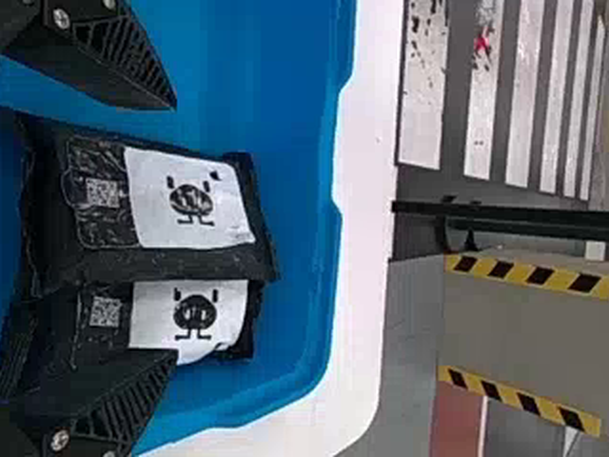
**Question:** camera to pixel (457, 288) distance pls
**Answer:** In this image, the depth of pixel (457, 288) is roughly 221 cm.

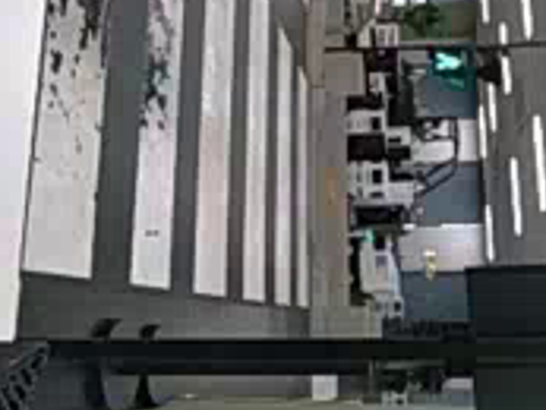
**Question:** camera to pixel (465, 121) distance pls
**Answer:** In this image, the depth of pixel (465, 121) is roughly 754 cm.

